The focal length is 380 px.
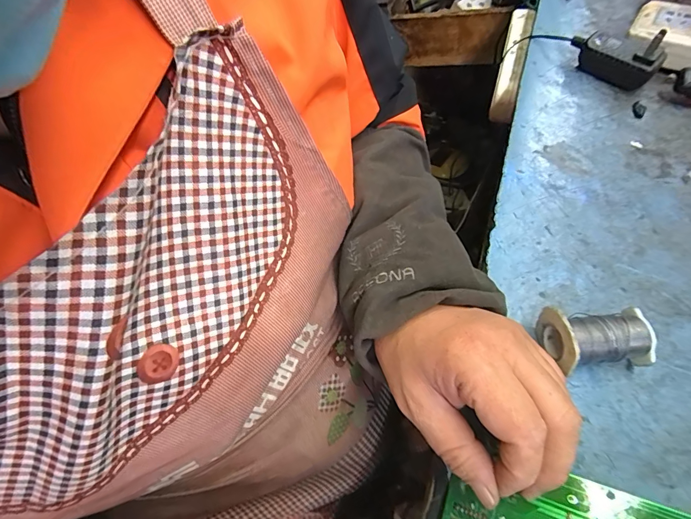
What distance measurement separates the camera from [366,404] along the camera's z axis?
1.123 ft

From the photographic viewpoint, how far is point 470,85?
131.7 centimetres

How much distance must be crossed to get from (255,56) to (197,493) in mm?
309

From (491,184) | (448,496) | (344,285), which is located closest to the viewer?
(448,496)

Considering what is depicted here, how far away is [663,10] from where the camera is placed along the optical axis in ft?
1.396

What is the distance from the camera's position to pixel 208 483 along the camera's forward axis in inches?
11.45

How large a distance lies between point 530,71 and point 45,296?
0.489 metres

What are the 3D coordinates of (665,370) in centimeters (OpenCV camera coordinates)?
(22.6, 7.9, 27.2)

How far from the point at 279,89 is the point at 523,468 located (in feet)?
0.721

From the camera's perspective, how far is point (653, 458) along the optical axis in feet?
0.808

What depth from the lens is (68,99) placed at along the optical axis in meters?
0.126

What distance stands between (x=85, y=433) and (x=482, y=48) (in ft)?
2.768

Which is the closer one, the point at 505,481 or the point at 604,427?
the point at 505,481

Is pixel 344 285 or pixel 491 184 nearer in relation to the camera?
pixel 344 285

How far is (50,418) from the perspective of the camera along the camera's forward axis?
0.139 meters

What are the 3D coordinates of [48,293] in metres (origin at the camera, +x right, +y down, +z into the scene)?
(-0.090, 0.010, 0.116)

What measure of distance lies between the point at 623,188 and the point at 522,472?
0.289 m

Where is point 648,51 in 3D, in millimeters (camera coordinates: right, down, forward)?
(306, -210, 389)

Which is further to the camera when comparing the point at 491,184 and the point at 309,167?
the point at 491,184

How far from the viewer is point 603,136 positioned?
38.5 centimetres

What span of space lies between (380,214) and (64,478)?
232 mm

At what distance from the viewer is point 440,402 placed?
0.737 ft

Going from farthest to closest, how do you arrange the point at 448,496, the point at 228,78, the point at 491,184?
the point at 491,184, the point at 448,496, the point at 228,78
